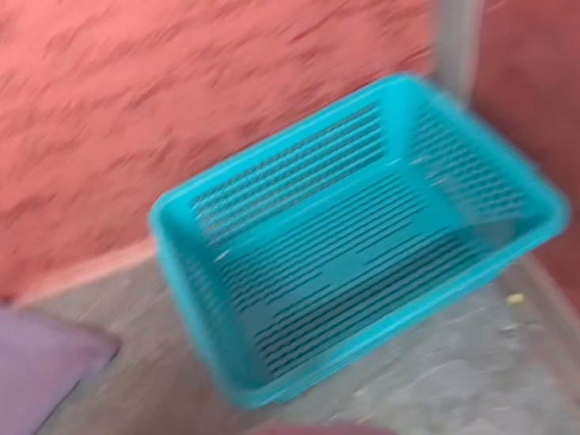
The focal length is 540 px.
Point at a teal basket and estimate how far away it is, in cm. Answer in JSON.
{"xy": [382, 207], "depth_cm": 65.8}
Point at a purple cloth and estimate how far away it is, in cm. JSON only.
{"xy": [18, 359], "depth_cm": 64.8}
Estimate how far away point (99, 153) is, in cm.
60.0
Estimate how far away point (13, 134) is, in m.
0.556
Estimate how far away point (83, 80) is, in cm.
53.4
